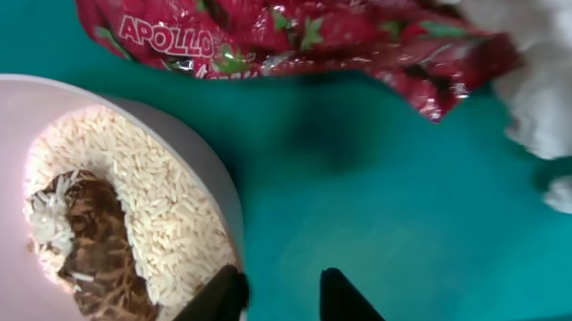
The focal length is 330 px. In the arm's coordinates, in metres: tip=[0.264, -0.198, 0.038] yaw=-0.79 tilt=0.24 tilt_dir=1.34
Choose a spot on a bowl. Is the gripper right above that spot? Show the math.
Bowl: pixel (16, 312)
Spot straight below the gripper: (293, 221)
Gap right in the picture ≈ -0.107 m
Gap up in the picture ≈ -0.033 m
Picture right, in the arm's axes = (cos(yaw), sin(yaw)) = (cos(-0.79), sin(-0.79)) = (0.704, -0.710)
Picture up, in the arm's axes = (-sin(yaw), cos(yaw)) = (0.710, 0.704)
Move = gap right · picture right + gap up · picture up = -0.107 · (0.704, -0.710) + (-0.033) · (0.710, 0.704) = (-0.099, 0.053) m
New position = tip + move = (0.264, -0.198) + (-0.099, 0.053) = (0.165, -0.145) m
Length of the move = √((-0.099)² + 0.053²) = 0.112 m
Lined up (within 0.02 m)? 0.112 ≥ 0.02, so no
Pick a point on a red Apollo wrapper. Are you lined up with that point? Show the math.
Red Apollo wrapper: pixel (203, 29)
Spot straight below the gripper: (293, 221)
Gap right in the picture ≈ -0.026 m
Gap up in the picture ≈ 0.071 m
Picture right, in the arm's axes = (cos(yaw), sin(yaw)) = (cos(-0.79), sin(-0.79)) = (0.704, -0.710)
Picture up, in the arm's axes = (-sin(yaw), cos(yaw)) = (0.710, 0.704)
Move = gap right · picture right + gap up · picture up = -0.026 · (0.704, -0.710) + 0.071 · (0.710, 0.704) = (0.032, 0.068) m
New position = tip + move = (0.264, -0.198) + (0.032, 0.068) = (0.296, -0.130) m
Length of the move = √(0.032² + 0.068²) = 0.075 m
Lined up (within 0.02 m)? 0.075 ≥ 0.02, so no
